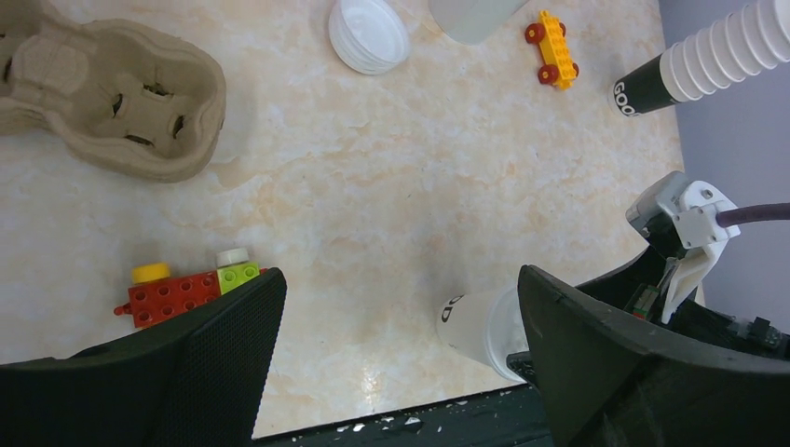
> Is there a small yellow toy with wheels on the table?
Yes, there is a small yellow toy with wheels on the table.
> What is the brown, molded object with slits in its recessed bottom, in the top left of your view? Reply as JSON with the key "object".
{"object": "cardboard cup tray"}
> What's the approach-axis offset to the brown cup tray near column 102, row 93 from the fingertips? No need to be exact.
Around 18cm
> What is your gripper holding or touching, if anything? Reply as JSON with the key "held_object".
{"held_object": "white paper cup"}
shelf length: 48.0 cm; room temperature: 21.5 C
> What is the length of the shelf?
48.0 cm
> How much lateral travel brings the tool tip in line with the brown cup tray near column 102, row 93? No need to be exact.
Left by 22cm
